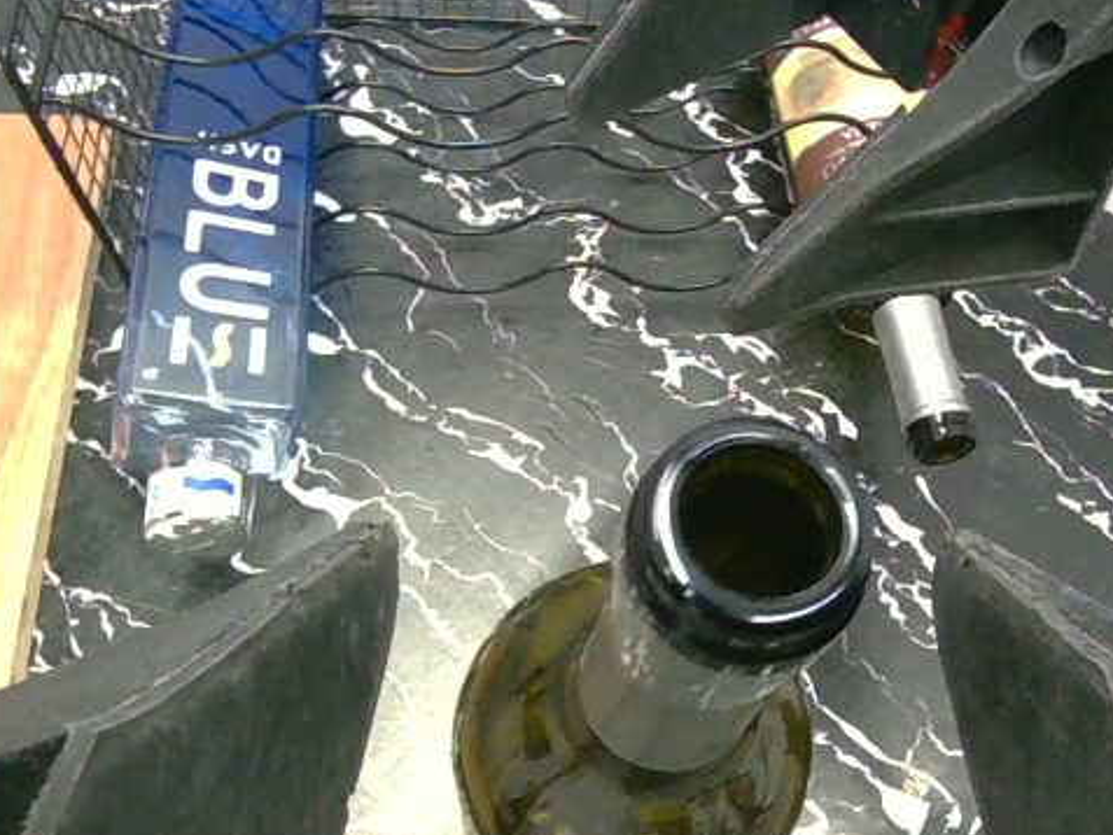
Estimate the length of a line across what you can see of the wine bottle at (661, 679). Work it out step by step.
Real span ≈ 6.9 cm
Endpoints: (495, 631), (809, 722)
Span in the image = √((809 − 495)² + (722 − 631)²) = 327 px
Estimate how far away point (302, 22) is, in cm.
43.9
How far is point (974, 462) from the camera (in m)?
0.47
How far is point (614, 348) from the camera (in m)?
0.46
